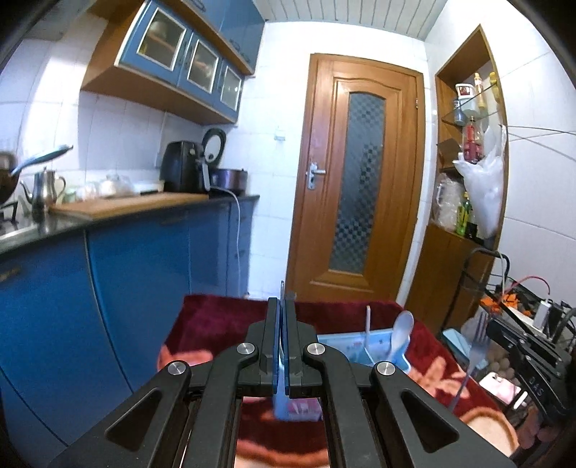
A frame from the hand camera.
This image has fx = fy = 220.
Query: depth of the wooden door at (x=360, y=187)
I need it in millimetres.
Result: Around 1378 millimetres.
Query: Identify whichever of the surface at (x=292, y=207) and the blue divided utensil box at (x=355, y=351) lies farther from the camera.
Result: The surface at (x=292, y=207).
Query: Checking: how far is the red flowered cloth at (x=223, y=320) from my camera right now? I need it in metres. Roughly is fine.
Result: Around 0.44 metres.
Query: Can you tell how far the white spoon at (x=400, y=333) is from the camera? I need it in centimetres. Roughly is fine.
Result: Around 27 centimetres.
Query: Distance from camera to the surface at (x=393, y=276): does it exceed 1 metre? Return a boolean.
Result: True
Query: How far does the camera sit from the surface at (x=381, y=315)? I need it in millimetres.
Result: Around 517 millimetres.
